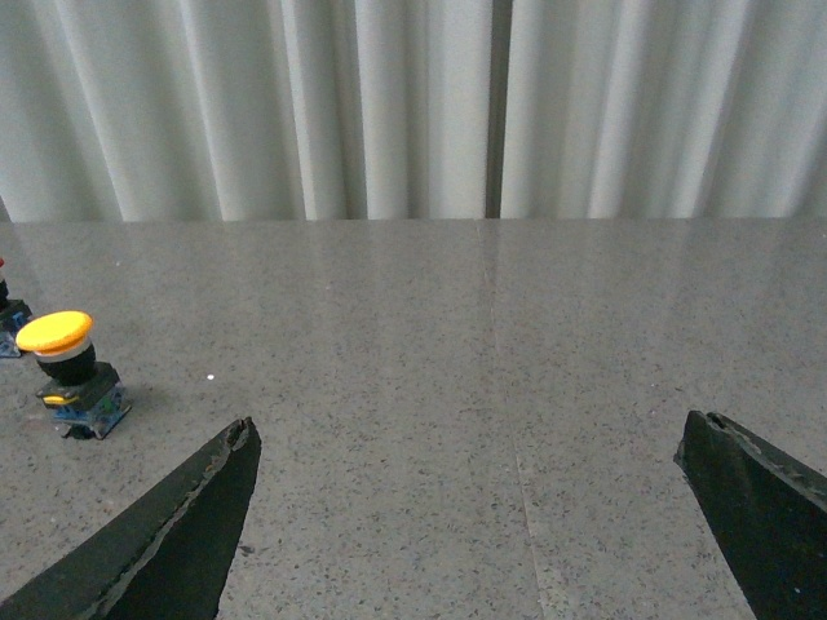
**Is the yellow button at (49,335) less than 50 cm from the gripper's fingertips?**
yes

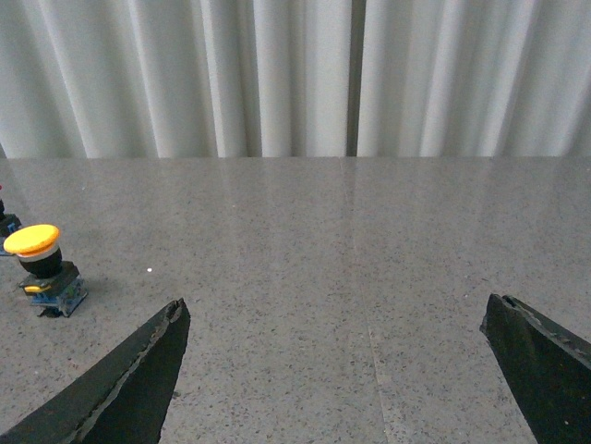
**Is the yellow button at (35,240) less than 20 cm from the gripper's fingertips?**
no

